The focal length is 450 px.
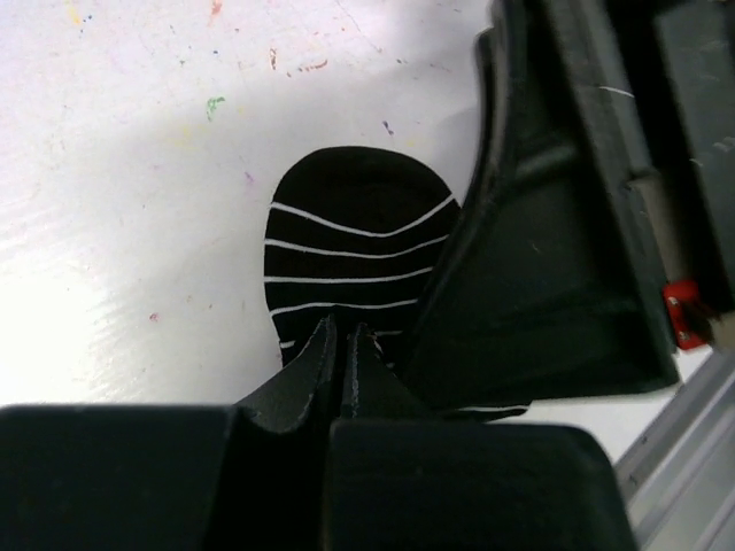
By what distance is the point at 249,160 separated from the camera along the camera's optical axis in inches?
6.46

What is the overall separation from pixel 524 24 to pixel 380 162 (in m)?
0.09

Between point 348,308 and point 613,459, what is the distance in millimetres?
147

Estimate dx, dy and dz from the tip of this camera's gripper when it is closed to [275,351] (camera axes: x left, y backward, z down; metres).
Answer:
(0.026, -0.007, 0.008)

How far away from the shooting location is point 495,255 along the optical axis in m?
0.12

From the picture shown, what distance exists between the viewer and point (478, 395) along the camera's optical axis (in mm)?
133

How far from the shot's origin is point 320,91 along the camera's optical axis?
0.588 feet

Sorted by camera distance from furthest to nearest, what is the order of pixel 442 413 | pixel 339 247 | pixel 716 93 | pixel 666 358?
pixel 339 247 > pixel 442 413 > pixel 666 358 > pixel 716 93

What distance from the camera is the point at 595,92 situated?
9.2cm

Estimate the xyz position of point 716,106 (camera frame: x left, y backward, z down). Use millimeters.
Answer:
(-69, -88, -34)

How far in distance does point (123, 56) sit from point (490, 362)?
15.8 centimetres

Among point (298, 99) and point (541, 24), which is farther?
point (298, 99)

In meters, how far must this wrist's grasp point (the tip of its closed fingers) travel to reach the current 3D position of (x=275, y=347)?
0.03

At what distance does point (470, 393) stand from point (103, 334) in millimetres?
114

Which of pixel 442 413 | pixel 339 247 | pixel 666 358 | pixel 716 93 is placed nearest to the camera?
pixel 716 93

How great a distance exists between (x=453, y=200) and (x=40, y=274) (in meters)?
0.14

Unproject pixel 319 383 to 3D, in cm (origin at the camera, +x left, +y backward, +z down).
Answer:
(0.9, -9.1, 2.1)

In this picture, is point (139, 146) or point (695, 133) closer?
point (695, 133)

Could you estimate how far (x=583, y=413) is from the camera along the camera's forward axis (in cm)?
20.1

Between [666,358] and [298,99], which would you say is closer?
[666,358]

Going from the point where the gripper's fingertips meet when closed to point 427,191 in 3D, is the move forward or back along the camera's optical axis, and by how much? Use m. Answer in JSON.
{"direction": "forward", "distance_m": 0.019}

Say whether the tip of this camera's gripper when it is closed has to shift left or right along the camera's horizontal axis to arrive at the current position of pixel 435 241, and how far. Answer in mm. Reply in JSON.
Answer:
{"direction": "right", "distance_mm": 32}

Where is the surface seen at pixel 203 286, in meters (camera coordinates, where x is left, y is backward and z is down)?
(0.055, -0.151, 0.003)

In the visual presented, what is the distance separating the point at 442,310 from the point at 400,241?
0.05m

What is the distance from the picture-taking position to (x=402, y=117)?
19.1 cm

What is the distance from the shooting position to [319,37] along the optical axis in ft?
0.60

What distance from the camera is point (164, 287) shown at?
0.15 metres
